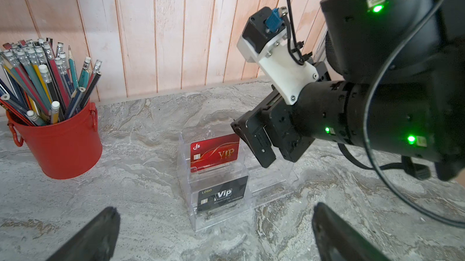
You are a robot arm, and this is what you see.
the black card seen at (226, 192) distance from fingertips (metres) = 0.231
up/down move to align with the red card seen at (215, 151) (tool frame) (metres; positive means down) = 0.117
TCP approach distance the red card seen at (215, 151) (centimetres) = 18.1
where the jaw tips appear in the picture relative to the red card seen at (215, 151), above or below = below
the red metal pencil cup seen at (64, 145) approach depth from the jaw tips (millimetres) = 159
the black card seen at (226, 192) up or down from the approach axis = down
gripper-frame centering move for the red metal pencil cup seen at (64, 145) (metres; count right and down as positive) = (-0.211, 0.089)
